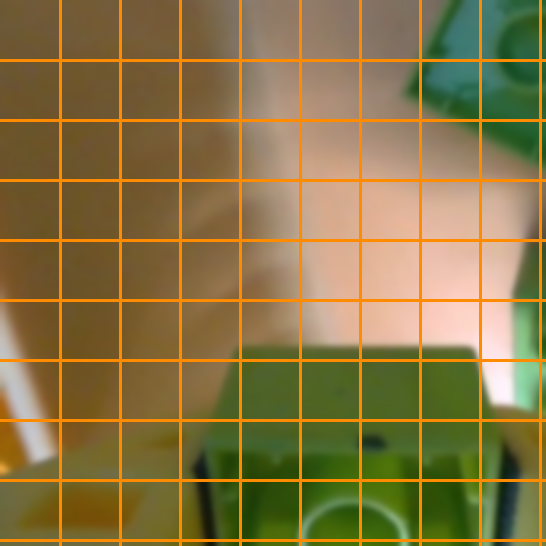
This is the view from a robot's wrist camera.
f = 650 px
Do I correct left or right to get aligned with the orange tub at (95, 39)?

Left.

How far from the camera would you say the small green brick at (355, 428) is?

7.6 cm.

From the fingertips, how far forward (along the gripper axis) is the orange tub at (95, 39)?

3.7 cm.

